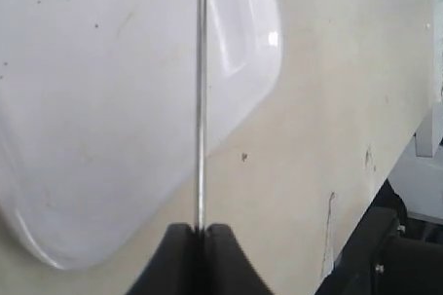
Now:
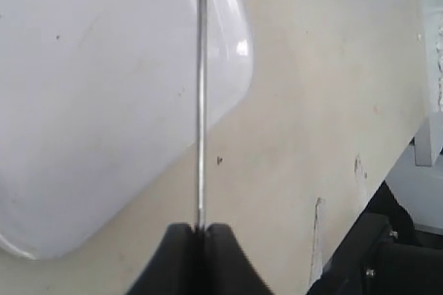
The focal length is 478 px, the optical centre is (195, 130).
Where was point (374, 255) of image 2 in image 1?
[383, 250]
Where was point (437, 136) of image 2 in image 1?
[438, 127]
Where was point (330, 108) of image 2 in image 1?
[347, 100]
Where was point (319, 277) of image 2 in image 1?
[330, 273]
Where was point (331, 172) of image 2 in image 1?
[345, 166]
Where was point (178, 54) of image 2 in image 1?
[211, 44]
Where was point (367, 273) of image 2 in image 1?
[376, 268]
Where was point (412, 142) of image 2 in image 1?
[415, 133]
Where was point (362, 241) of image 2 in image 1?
[372, 236]
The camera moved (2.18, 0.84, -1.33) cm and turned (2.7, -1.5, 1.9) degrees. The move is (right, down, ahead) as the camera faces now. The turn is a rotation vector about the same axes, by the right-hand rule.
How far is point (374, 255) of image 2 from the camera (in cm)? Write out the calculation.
Match in image 1: (383, 250)
Lens distortion: small
Without the rotation = (383, 250) rotated by (-2.7, 1.5, -1.9) degrees = (405, 269)
Parallax in x = 405 - 374 = 31 px
Pixels from centre = 405 - 195 = 210 px
Depth = (focal length * move right - pixels from centre * move ahead) / parallax = (478 * 2.18 - 210 * (-1.33)) / 31 = (1042.04 - (-279.3)) / 31 = 1321.34 / 31 = 42.6 cm
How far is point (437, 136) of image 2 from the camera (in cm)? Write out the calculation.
Match in image 1: (438, 127)
Lens distortion: small
Without the rotation = (438, 127) rotated by (-2.7, 1.5, -1.9) degrees = (454, 141)
Parallax in x = 454 - 437 = 17 px
Pixels from centre = 454 - 195 = 259 px
Depth = (focal length * move right - pixels from centre * move ahead) / parallax = (478 * 2.18 - 259 * (-1.33)) / 17 = (1042.04 - (-344.47)) / 17 = 1386.51 / 17 = 81.6 cm
